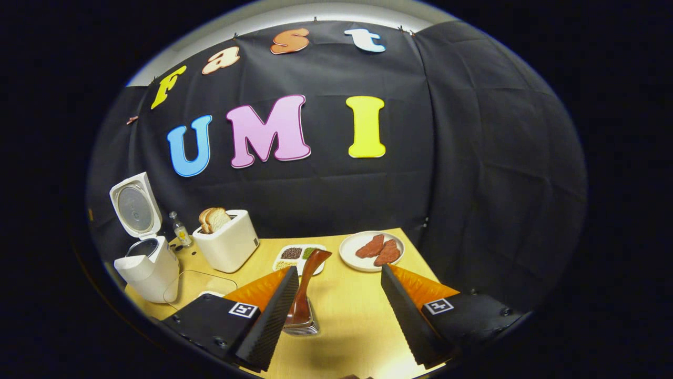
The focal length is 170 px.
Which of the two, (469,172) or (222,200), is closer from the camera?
(469,172)

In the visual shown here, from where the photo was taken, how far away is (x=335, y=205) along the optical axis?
28.47 inches

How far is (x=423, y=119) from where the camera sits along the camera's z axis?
2.165ft

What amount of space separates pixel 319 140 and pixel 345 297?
2.005 ft

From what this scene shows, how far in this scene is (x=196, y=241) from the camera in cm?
35.7

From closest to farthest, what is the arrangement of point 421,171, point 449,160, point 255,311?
point 255,311 < point 449,160 < point 421,171

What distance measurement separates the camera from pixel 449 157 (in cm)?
62.8

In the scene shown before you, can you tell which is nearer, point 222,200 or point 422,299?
point 422,299

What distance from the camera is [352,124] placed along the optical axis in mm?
637

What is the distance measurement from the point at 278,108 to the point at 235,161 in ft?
1.037

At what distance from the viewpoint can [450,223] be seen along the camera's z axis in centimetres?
65.8

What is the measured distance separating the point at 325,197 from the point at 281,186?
0.192 m

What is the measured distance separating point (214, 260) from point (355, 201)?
0.607 m

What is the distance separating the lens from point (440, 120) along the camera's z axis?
620 mm

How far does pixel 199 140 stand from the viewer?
548 millimetres

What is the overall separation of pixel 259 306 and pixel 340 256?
0.413 m

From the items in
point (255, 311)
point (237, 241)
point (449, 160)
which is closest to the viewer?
point (255, 311)

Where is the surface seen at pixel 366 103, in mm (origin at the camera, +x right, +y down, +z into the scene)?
(123, -433, 615)

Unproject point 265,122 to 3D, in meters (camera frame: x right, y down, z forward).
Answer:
(-0.293, -0.331, 0.592)

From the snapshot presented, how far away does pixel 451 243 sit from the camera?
641 mm

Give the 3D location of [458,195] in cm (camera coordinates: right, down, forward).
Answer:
(53.5, 0.7, 60.8)

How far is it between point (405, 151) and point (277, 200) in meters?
0.609

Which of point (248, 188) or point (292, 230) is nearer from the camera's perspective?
point (248, 188)
